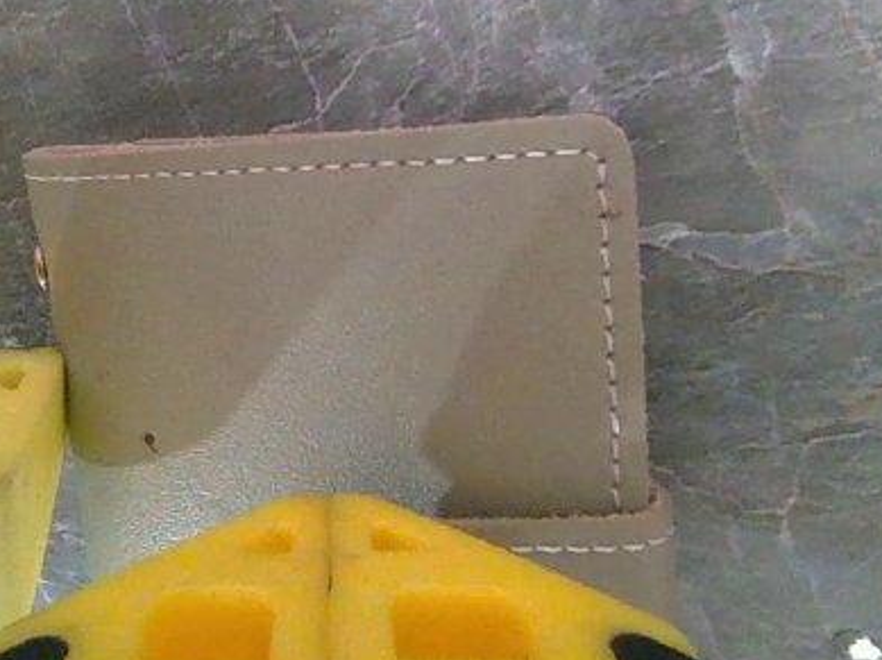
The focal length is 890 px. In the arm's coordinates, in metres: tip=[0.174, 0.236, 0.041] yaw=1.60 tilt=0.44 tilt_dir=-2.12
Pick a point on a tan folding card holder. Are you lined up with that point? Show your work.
Tan folding card holder: pixel (393, 314)
Where the gripper would land: (371, 486)
Gap right in the image ≈ 0.003 m
Gap up in the image ≈ 0.021 m
Image right, in the arm's axes = (cos(yaw), sin(yaw)) = (cos(1.60), sin(1.60)) = (-0.029, 1.000)
Image up, in the arm's axes = (-sin(yaw), cos(yaw)) = (-1.000, -0.029)
Move = gap right × image right + gap up × image up = 0.003 × (-0.029, 1.000) + 0.021 × (-1.000, -0.029) = (-0.021, 0.002) m
Target = tip + move = (0.174, 0.236) + (-0.021, 0.002) = (0.153, 0.238) m
Length of the move = √((-0.021)² + 0.002²) = 0.021 m
Lined up (within 0.02 m)? 0.021 ≥ 0.02, so no
